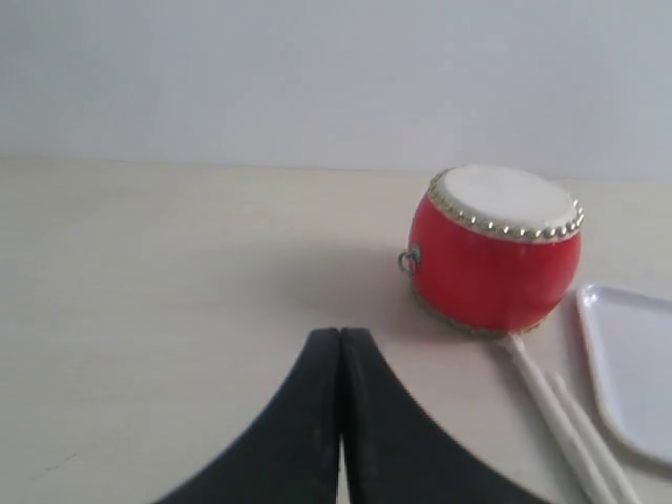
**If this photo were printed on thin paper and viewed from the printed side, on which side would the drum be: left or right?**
right

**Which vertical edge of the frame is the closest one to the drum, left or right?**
right

